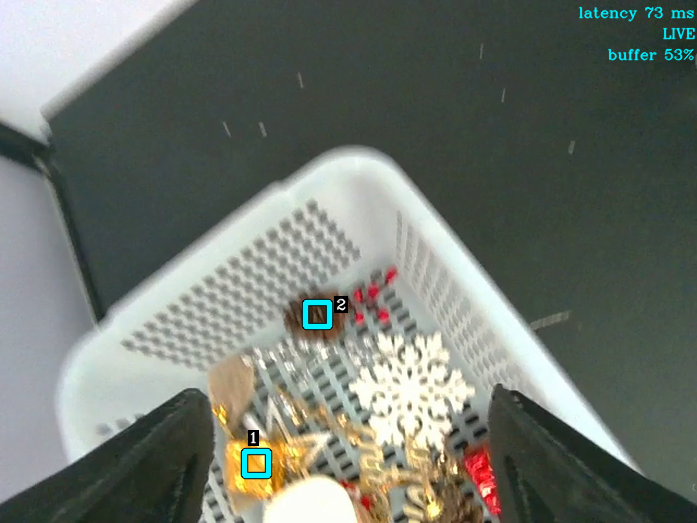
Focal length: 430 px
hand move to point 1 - Left: 6.4 cm, then down: 16.8 cm, then forward: 12.3 cm.
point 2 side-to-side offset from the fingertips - Left: 2.6 cm.
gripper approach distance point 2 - 18.6 cm.
